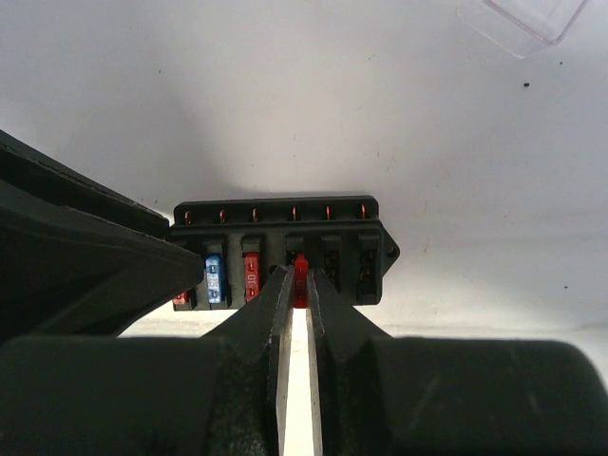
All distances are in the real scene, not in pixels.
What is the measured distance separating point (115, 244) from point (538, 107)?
0.182 metres

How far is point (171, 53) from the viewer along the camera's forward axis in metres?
0.162

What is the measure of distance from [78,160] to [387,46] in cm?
15.0

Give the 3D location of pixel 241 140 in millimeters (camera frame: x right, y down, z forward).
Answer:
(-30, -41, 171)

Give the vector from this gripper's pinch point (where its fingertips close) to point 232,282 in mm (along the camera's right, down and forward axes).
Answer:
(-25, 4, 6)

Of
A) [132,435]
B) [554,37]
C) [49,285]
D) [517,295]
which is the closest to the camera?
[132,435]

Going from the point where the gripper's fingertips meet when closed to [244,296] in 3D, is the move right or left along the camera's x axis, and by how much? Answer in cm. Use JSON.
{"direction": "left", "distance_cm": 2.0}

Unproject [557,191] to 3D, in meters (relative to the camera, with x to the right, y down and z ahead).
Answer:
(0.121, -0.019, 0.178)

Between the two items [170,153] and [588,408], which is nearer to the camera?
[588,408]

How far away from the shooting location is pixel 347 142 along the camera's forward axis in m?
0.171

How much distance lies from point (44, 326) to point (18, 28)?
139 mm

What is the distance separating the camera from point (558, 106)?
0.553 ft

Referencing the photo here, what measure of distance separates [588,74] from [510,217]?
70 millimetres

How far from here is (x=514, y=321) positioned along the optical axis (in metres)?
0.196

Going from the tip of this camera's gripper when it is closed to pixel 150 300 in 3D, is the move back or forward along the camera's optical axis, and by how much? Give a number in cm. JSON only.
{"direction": "back", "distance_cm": 2.1}

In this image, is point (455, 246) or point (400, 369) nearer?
point (400, 369)

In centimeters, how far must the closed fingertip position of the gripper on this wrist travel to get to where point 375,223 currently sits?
4.2

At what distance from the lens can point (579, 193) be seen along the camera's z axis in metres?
0.179

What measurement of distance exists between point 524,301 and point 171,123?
19.6 centimetres

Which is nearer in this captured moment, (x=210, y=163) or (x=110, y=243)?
(x=110, y=243)

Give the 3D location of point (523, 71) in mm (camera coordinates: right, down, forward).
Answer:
(97, -71, 165)

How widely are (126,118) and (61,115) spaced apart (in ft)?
0.099

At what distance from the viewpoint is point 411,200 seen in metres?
0.178

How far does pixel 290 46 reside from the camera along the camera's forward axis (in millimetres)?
161

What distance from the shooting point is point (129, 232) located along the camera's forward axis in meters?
0.116

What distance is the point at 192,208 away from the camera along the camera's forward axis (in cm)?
16.4

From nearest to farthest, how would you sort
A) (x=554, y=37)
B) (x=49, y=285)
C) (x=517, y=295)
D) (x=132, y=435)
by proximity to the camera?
(x=132, y=435) < (x=49, y=285) < (x=554, y=37) < (x=517, y=295)
